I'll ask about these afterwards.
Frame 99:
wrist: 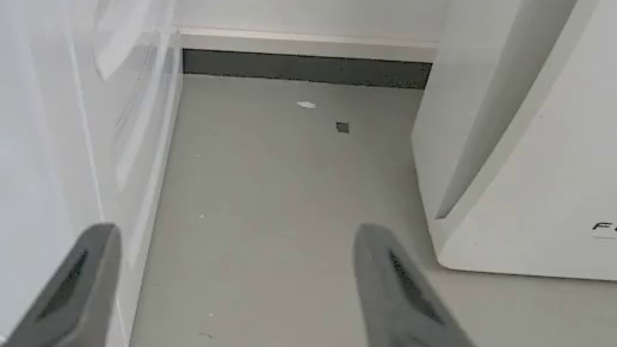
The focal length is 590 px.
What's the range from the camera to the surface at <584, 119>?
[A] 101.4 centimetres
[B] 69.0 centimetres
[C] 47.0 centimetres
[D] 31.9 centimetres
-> C
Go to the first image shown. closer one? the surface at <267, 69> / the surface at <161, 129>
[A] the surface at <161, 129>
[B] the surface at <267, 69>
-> A
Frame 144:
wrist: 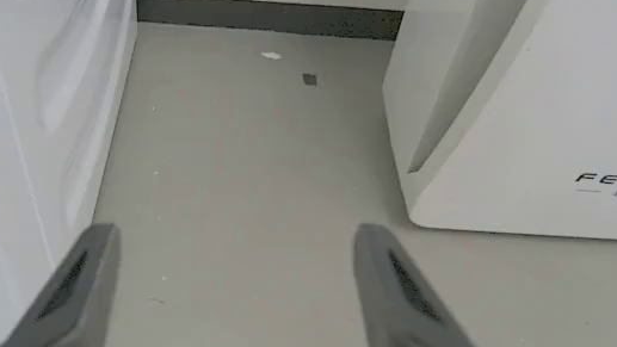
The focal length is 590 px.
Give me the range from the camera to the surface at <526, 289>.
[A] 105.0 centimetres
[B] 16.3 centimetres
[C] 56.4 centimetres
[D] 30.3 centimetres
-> C
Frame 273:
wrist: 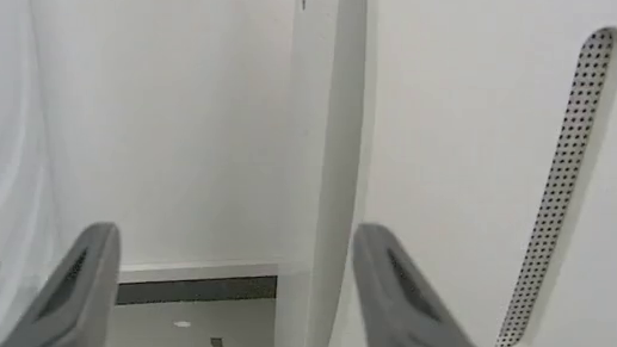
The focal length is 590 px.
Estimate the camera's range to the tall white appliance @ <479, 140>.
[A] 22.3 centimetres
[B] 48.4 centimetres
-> B
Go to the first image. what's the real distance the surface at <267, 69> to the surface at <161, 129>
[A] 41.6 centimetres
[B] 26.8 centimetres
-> B
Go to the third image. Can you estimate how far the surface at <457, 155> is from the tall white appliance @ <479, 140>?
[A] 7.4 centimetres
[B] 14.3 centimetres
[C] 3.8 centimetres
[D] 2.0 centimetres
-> D
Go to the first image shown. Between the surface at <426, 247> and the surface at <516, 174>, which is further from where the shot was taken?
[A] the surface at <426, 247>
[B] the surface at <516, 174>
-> A
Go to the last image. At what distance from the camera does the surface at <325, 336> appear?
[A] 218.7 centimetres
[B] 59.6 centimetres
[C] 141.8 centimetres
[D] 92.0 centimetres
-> B
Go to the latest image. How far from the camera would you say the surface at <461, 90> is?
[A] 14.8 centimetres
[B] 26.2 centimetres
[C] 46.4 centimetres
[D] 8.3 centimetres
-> C
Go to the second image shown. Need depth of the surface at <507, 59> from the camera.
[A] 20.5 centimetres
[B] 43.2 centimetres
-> B
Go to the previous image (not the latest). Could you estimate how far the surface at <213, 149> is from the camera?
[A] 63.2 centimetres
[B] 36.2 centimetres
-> A
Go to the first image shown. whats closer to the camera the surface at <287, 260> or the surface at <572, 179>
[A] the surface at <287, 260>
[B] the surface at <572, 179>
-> B
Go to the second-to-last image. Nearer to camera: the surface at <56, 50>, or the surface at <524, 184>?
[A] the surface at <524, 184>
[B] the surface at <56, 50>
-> B
